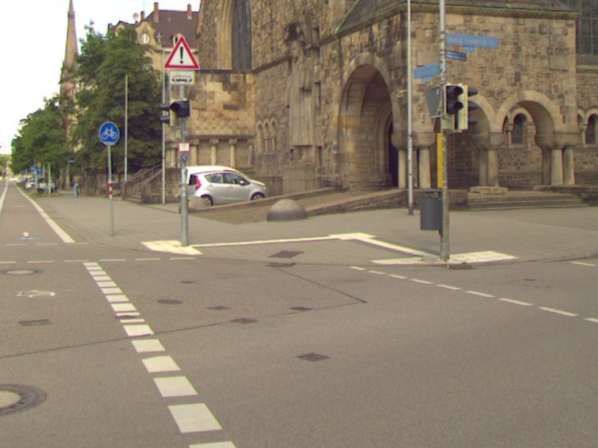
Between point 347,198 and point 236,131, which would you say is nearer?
point 347,198

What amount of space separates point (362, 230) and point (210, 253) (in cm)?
499

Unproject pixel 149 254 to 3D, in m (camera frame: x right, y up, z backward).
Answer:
(-3.04, -0.58, -14.66)

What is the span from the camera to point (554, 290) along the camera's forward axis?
10092 mm

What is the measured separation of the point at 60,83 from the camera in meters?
58.2

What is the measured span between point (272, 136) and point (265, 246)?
862 inches

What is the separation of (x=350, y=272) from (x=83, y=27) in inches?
2019

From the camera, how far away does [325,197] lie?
28205 millimetres

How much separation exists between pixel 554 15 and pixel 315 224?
42.5ft

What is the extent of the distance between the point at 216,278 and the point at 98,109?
4231 cm

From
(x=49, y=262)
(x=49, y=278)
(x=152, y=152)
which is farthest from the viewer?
(x=152, y=152)

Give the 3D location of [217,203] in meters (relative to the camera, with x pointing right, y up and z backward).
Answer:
(-3.46, 0.84, -30.58)

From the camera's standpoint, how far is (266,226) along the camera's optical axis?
19953mm

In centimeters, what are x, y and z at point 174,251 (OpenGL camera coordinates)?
(-261, -56, -1519)

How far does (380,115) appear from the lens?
30444 mm

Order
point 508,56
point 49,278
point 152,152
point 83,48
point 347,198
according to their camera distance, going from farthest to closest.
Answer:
point 83,48, point 152,152, point 508,56, point 347,198, point 49,278

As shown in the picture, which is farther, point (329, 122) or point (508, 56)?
point (329, 122)

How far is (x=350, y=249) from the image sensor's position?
50.3 ft

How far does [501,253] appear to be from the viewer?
14569 millimetres

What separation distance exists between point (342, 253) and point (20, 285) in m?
6.72

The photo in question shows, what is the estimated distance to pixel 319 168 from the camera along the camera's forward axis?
1252 inches

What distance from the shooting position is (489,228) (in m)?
18.3

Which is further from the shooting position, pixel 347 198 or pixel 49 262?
pixel 347 198
